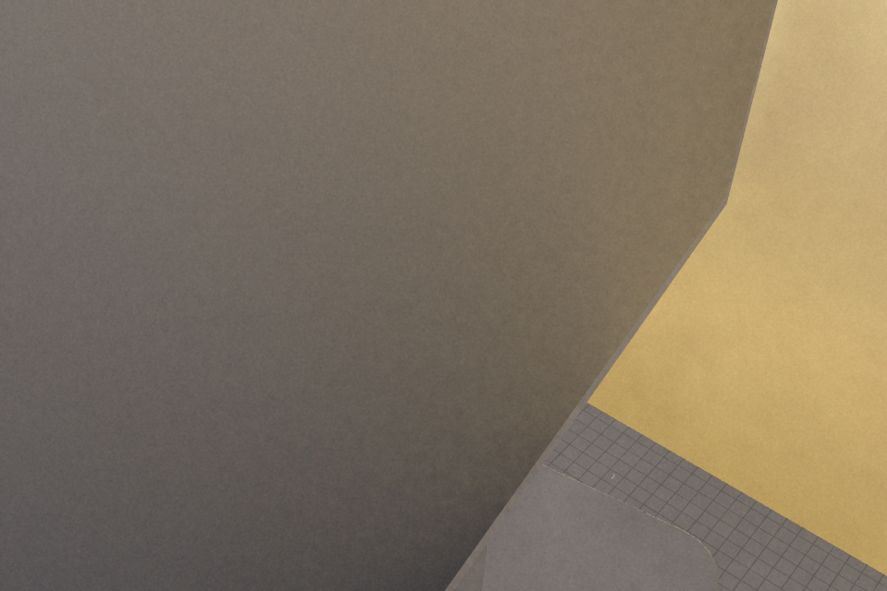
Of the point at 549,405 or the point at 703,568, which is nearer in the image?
the point at 549,405

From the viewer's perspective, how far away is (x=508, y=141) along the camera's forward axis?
321 millimetres

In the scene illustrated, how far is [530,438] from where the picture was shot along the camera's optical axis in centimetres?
46.0

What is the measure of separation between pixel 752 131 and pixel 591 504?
22.2 cm

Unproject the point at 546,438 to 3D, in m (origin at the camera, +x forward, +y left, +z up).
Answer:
(0.482, -0.043, -0.059)

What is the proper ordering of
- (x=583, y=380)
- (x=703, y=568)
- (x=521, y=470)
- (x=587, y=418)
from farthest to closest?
(x=587, y=418) → (x=703, y=568) → (x=583, y=380) → (x=521, y=470)

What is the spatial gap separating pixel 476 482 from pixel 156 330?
0.747ft

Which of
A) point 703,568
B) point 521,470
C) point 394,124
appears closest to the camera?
point 394,124

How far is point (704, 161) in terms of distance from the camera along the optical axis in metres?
0.551

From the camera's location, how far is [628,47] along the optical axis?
38.4 centimetres

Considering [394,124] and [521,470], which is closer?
[394,124]

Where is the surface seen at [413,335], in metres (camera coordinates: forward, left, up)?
(0.313, 0.008, -0.011)

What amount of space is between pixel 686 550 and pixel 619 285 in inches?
5.47

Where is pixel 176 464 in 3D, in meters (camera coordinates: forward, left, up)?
(0.229, 0.053, -0.034)

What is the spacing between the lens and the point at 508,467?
0.447 m

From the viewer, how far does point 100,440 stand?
0.204m

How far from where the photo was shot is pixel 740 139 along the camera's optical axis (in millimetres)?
612

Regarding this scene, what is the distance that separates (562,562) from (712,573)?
2.74 inches

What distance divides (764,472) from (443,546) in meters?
0.398

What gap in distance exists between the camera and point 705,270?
27.42 inches

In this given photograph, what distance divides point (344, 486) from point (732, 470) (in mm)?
512

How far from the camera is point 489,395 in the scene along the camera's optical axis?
392 mm

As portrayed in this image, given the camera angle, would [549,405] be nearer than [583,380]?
Yes
